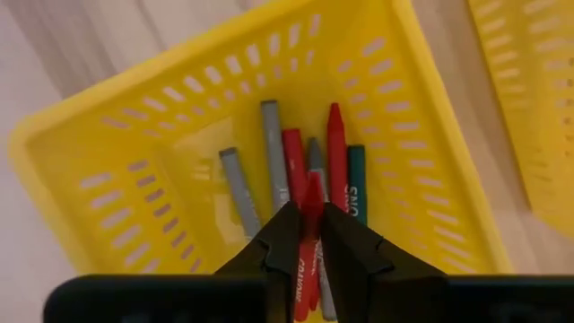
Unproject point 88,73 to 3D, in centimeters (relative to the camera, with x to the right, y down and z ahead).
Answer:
(-8.8, -4.1, 13.0)

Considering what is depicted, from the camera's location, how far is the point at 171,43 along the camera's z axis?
0.426ft

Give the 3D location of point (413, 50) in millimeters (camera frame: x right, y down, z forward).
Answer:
(35, -31, 81)

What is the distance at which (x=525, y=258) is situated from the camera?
0.496 ft

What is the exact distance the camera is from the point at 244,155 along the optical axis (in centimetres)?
13.4

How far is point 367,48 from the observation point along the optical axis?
100 mm

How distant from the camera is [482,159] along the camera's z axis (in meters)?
0.143

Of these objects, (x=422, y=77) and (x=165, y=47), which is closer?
(x=422, y=77)

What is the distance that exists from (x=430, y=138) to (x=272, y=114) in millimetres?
64

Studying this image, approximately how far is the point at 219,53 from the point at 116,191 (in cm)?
5.8

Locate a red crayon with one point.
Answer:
[311,202]

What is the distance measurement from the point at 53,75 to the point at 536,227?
24.5cm

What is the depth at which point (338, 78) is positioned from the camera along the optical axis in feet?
0.416

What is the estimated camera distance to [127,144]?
10.6 centimetres

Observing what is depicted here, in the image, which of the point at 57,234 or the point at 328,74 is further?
the point at 328,74

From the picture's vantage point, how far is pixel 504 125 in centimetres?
14.1

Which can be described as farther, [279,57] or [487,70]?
[487,70]

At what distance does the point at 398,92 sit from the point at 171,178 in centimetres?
9.9
